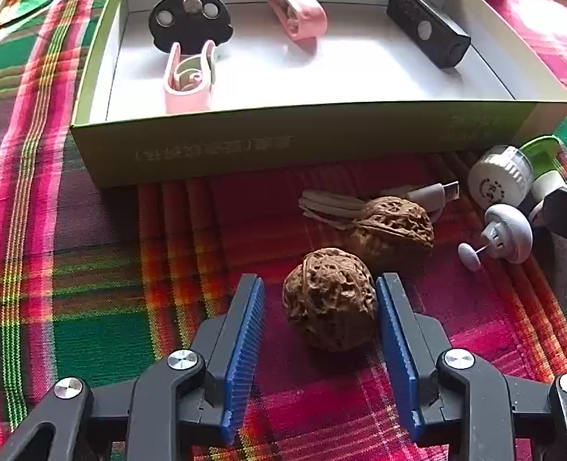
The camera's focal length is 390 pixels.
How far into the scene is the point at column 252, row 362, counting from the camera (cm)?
approx. 10.0 cm
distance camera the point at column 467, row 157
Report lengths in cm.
approx. 17.5 cm
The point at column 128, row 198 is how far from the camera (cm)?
approx. 14.7 cm
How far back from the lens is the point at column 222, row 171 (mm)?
approx. 152 mm
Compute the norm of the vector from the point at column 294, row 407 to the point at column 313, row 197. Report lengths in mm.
approx. 75 mm
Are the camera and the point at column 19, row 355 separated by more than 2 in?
yes
